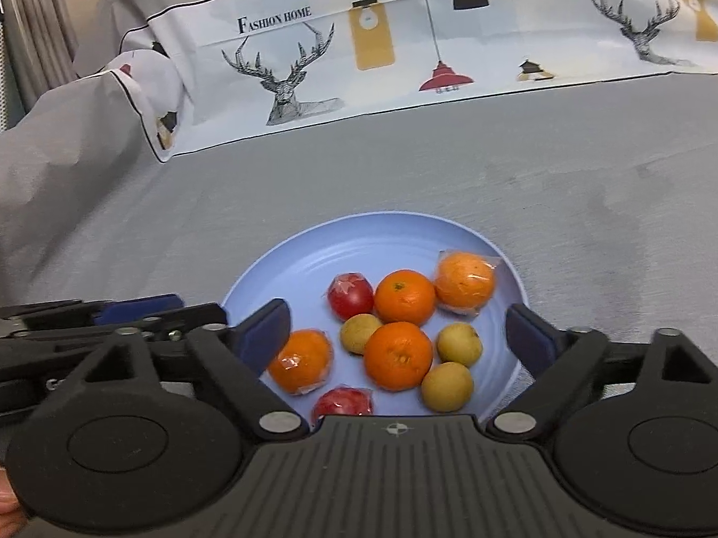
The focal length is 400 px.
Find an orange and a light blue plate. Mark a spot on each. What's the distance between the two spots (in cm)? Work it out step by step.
Orange: pixel (398, 356), depth: about 20.4 cm
Light blue plate: pixel (307, 251), depth: about 30.5 cm
Difference across the image: about 8.5 cm
Depth difference = 30.5 - 20.4 = 10.1 cm
Total distance = sqrt(difference across the image^2 + depth difference^2) = sqrt(8.5^2 + 10.1^2) = 13.2 cm
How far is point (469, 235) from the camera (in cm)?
27.7
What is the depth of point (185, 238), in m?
0.374
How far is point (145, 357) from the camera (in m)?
0.071
